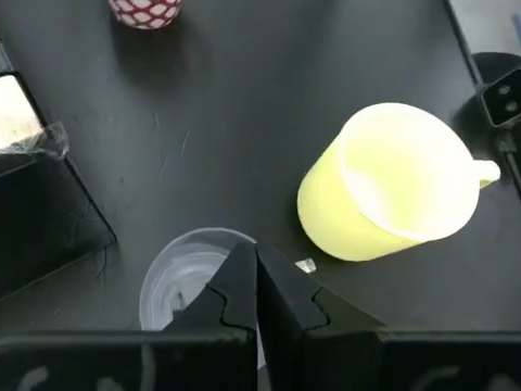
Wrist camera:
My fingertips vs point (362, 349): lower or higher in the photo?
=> higher
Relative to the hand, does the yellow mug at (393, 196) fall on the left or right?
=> right
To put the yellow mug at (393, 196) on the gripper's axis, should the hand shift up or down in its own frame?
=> down
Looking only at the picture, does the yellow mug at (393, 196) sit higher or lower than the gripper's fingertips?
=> higher
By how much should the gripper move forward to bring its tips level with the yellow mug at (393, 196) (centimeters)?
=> 14.5
